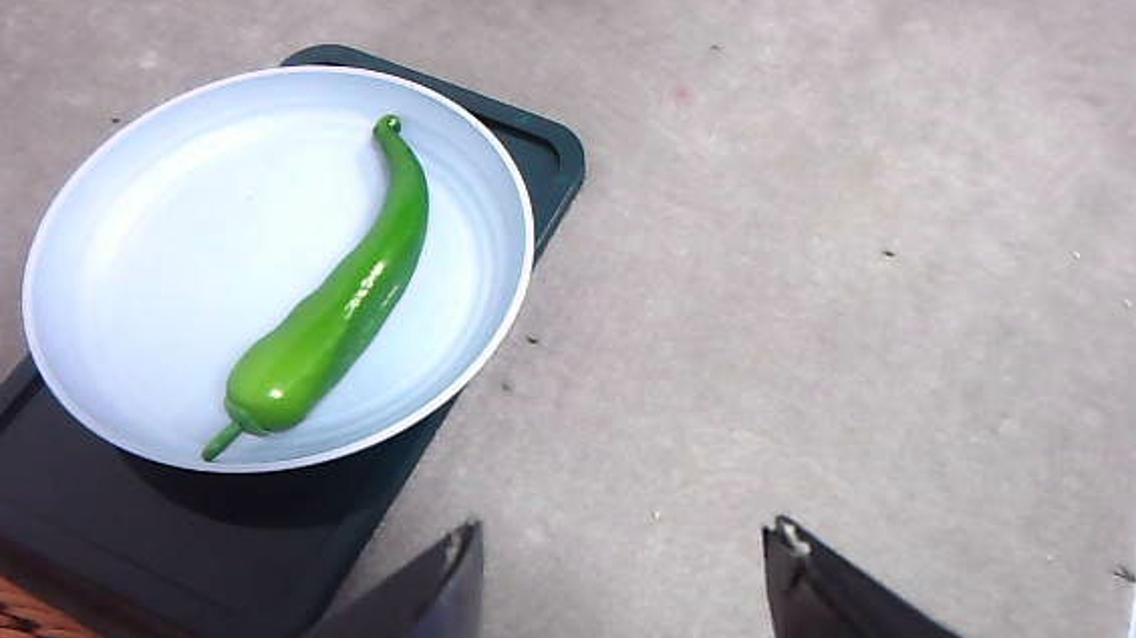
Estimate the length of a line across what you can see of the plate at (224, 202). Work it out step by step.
Actual span: about 19.1 cm
Opposite edges: (27, 332), (529, 206)
Span in pixels = sqrt((529 - 27)^2 + (332 - 206)^2) = 518 px
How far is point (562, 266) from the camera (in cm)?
41.0
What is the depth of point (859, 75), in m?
0.468
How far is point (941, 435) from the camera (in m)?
0.371
